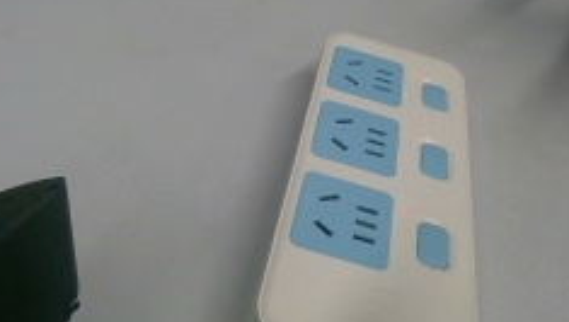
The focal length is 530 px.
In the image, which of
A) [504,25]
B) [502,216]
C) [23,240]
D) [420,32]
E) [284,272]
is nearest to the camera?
[23,240]

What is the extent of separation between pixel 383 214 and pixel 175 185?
0.084 metres

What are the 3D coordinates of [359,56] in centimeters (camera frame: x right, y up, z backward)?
(3.5, 4.9, -24.6)

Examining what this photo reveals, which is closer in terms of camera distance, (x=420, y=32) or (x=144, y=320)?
(x=144, y=320)

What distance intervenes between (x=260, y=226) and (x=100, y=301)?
0.065 metres

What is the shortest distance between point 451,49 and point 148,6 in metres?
0.181

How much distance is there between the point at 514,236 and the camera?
22.9 cm

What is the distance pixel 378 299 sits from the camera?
0.162 meters

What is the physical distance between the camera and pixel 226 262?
19.3 cm

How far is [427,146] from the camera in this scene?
21.2 centimetres

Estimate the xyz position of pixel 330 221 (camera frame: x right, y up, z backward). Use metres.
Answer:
(0.016, -0.021, -0.179)

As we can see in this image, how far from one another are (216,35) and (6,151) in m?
0.125

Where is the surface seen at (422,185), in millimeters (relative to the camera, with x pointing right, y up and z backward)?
(52, -9, -198)

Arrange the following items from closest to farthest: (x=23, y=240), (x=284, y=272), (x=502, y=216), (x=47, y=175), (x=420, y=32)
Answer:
(x=23, y=240) < (x=284, y=272) < (x=47, y=175) < (x=502, y=216) < (x=420, y=32)

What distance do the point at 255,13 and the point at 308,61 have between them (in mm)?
49

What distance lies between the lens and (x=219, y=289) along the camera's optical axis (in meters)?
0.186

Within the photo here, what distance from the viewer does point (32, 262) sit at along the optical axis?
0.251 feet

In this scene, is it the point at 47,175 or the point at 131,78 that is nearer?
the point at 47,175

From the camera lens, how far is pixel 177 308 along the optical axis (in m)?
0.178

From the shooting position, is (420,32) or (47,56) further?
(420,32)

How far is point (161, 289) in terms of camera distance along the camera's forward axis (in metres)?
0.181

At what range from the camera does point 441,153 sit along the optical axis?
8.32 inches

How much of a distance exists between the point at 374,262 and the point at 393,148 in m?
0.055
